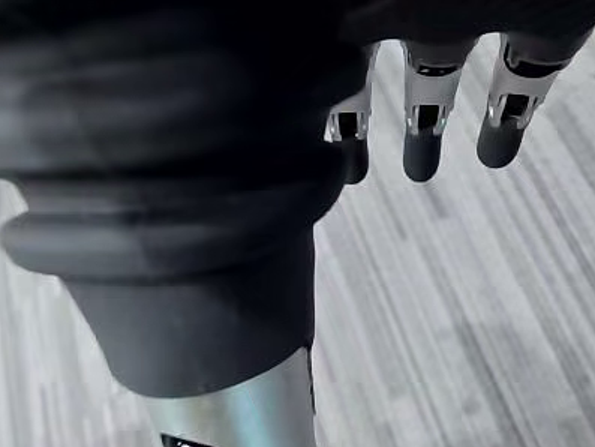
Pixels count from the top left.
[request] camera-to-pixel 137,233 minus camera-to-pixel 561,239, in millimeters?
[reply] -513
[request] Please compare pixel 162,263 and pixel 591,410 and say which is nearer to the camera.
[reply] pixel 162,263
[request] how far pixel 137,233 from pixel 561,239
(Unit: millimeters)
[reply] 630
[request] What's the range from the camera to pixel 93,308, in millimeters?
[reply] 64
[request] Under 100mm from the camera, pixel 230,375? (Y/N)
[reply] Y.
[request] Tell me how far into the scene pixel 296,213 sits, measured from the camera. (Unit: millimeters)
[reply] 61
